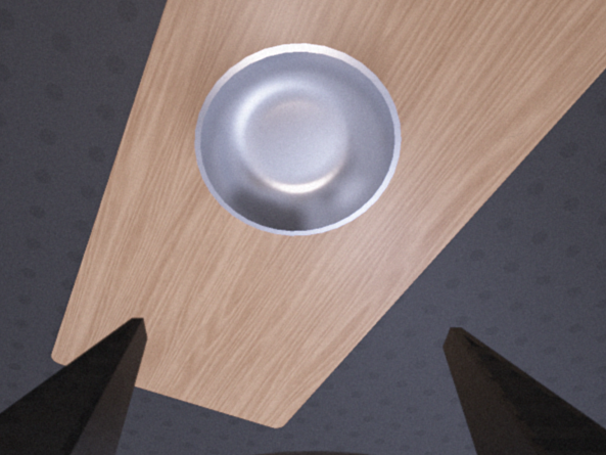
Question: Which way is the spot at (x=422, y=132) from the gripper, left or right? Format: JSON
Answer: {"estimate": "right"}

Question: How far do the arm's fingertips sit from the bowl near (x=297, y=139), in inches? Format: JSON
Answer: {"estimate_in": 4.5}

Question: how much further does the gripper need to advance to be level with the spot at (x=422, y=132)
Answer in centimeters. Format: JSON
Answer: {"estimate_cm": 11.6}

